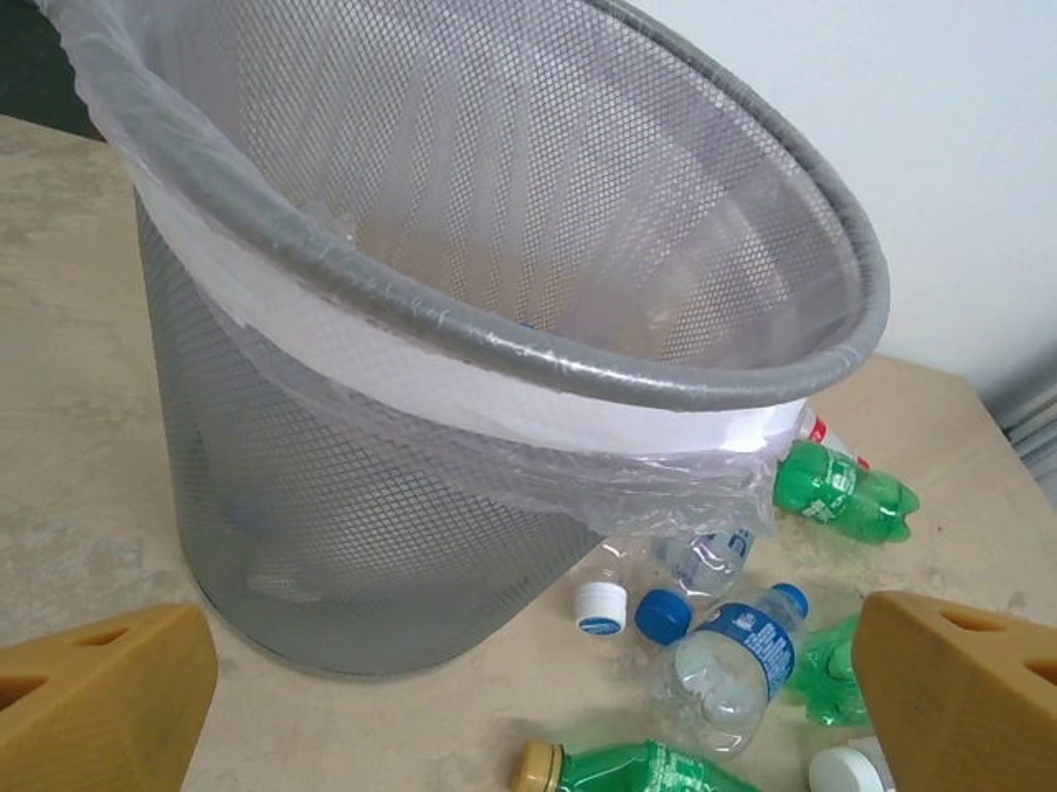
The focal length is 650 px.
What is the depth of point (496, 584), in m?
0.24
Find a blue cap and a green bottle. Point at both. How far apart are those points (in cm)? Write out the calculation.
Blue cap: at (663, 614), depth ≈ 39.2 cm
Green bottle: at (823, 485), depth ≈ 50.8 cm
Difference across the image ≈ 16.5 cm
Depth difference = 50.8 - 39.2 = 11.6 cm
Straight-line distance = √(difference across the image² + depth difference²) = √(16.5² + 11.6²) = 20.2 cm
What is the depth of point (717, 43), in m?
0.51
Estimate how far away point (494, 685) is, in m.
0.36
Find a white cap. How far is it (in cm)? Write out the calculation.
Pixel: (600, 601)
Edge pixels: (575, 608), (626, 608)
Apparent span = 626 - 575 = 51 px
True span ≈ 3.0 cm
Distance = focal length · true span / apparent span = 650 · 3.0 / 51 = 38.2 cm
